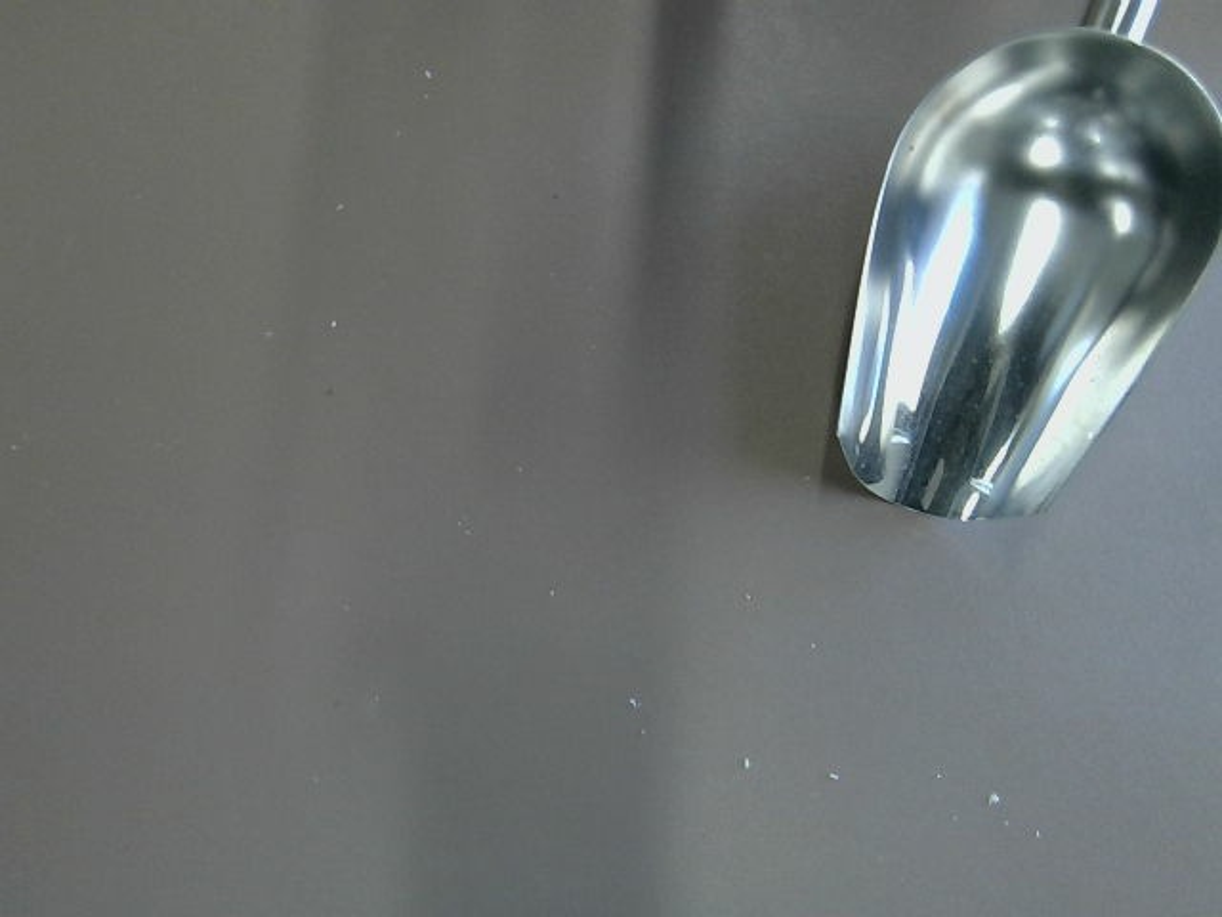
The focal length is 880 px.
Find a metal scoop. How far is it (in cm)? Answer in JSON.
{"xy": [1051, 211], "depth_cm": 27.7}
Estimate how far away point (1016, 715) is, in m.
0.291
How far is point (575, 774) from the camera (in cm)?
30.3
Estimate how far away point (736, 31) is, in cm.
30.9
